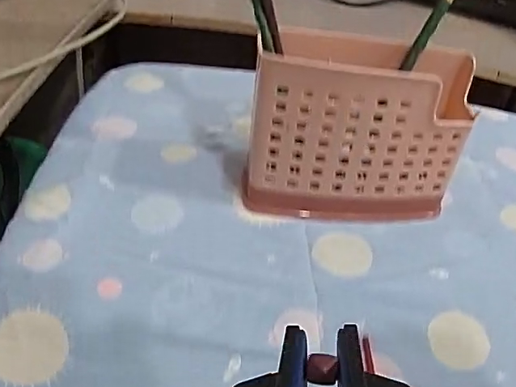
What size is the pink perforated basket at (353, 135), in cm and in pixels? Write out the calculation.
Real size: about 15.7 cm
Edges: (351, 218), (372, 39)
Size in pixels = sqrt((372 - 351)^2 + (218 - 39)^2) = 180 px
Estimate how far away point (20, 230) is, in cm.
36.2
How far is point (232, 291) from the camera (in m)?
0.364
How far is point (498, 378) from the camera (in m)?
0.344
